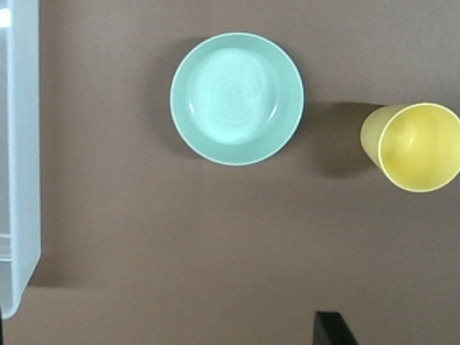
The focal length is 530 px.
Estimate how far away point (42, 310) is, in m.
0.56
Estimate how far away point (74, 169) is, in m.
0.53
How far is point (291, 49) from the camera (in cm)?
51.3
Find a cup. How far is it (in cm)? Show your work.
Position in the image: (415, 142)
Edges: (414, 104), (414, 191)
Size in the image = 191 - 104 = 87 px
True size ~ 8.3 cm
Distance = focal length * true size / size in the image = 530 * 8.3 / 87 = 50.6 cm
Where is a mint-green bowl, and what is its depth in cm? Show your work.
Position in the image: (237, 86)
Edges: (170, 98), (302, 98)
Size in the image = 302 - 170 = 132 px
True size ~ 12.1 cm
Distance = focal length * true size / size in the image = 530 * 12.1 / 132 = 48.6 cm
